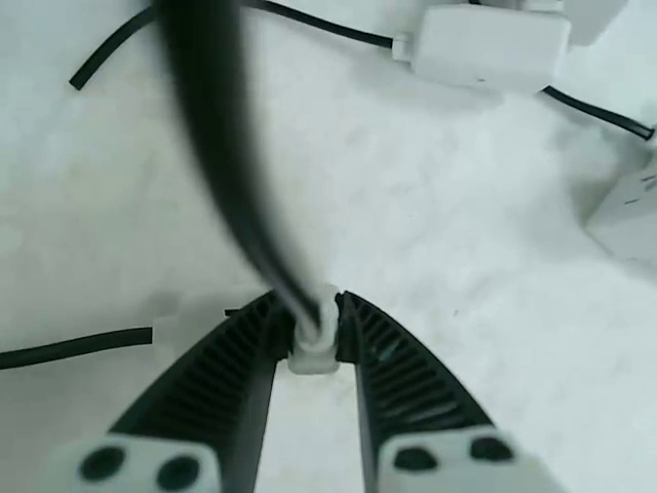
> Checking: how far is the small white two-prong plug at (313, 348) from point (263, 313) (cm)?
About 1.6 cm
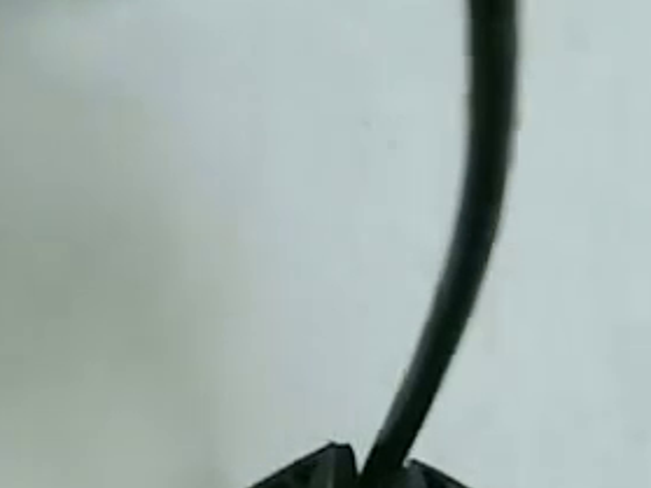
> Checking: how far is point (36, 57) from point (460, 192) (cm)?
About 7.7 cm
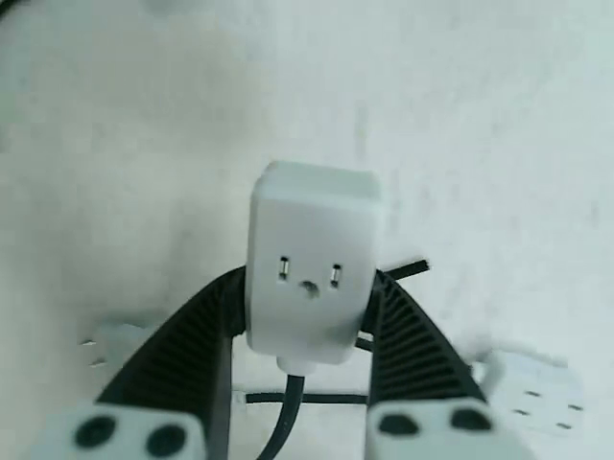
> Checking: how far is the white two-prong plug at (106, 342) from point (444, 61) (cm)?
About 21.4 cm
